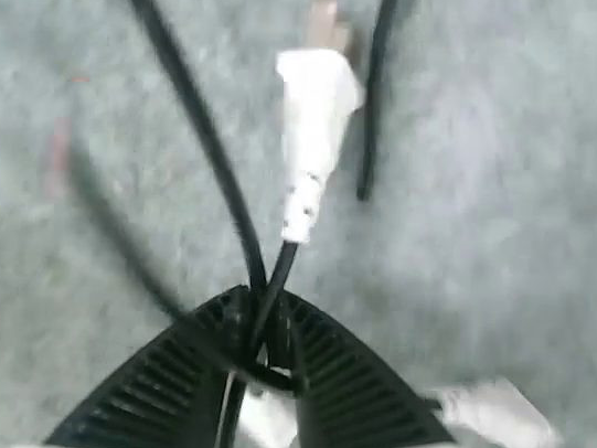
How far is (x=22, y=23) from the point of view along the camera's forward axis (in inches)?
5.02

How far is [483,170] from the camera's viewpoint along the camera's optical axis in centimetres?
13.5

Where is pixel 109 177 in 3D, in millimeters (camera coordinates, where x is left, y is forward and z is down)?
(55, 146, -14)

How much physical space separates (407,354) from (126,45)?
0.417ft

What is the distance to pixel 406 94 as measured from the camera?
128 mm

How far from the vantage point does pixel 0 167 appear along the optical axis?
147 millimetres

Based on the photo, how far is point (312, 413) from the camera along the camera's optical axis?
93 millimetres

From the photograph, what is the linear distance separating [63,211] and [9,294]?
0.137 feet

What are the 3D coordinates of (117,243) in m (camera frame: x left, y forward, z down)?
(0.057, 0.157, 0.006)

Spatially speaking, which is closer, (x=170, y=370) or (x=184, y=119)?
(x=170, y=370)

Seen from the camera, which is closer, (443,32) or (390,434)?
(390,434)

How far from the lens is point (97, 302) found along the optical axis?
16.8cm

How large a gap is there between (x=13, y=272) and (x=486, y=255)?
0.151 m

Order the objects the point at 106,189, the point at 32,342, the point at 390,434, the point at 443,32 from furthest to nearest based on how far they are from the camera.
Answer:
the point at 32,342 > the point at 106,189 > the point at 443,32 > the point at 390,434

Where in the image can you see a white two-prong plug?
(312, 112)

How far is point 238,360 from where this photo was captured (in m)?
0.113

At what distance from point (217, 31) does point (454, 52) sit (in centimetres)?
5.8

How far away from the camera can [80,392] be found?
7.45 inches
